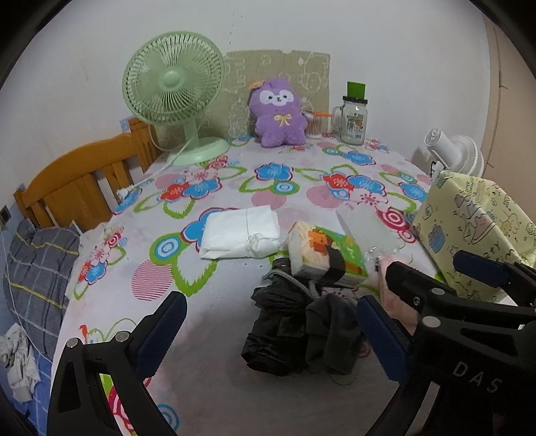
Operator: Of the green-orange tissue pack and the green desk fan, which sits deeper in the scene?
Robot: green desk fan
Operator: I'd like to know the width of the white folded cloth. (in cm)
Robot: 8.9
Operator: Tell which is farther away: the white folded cloth or the flowered tablecloth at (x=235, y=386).
Robot: white folded cloth
